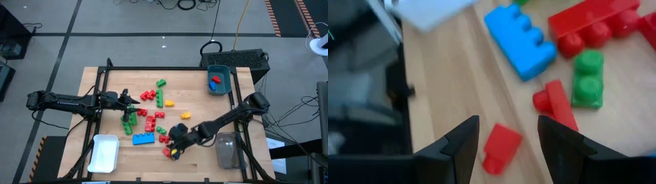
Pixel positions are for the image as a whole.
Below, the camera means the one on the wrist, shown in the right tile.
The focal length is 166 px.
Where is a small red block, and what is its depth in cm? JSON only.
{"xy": [499, 147], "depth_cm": 18.9}
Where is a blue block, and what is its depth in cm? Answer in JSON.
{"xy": [521, 40], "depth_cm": 22.6}
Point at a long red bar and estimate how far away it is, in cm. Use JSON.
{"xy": [594, 20], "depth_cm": 19.7}
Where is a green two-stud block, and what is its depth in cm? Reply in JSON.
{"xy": [588, 78], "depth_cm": 17.2}
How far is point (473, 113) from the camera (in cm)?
25.1
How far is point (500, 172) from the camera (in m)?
0.190
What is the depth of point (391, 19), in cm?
37.9
